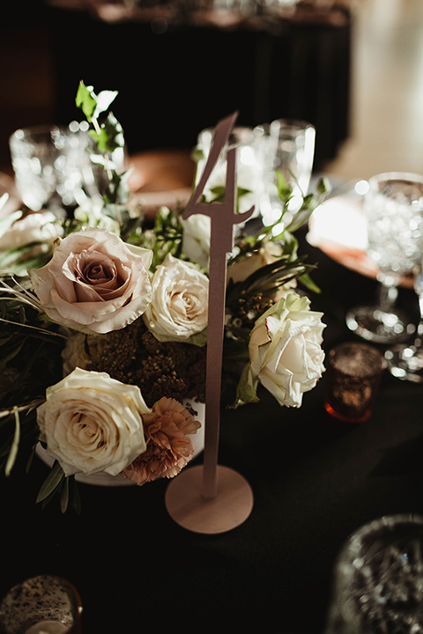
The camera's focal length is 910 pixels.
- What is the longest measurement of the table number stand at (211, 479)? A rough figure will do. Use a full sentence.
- The span of the table number stand at (211, 479) along its longest direction is 304 millimetres.
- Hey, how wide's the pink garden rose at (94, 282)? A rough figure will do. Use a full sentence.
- The true width of the pink garden rose at (94, 282) is 76 millimetres.
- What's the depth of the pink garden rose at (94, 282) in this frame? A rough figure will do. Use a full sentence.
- In camera coordinates, the pink garden rose at (94, 282) has a depth of 590 millimetres.
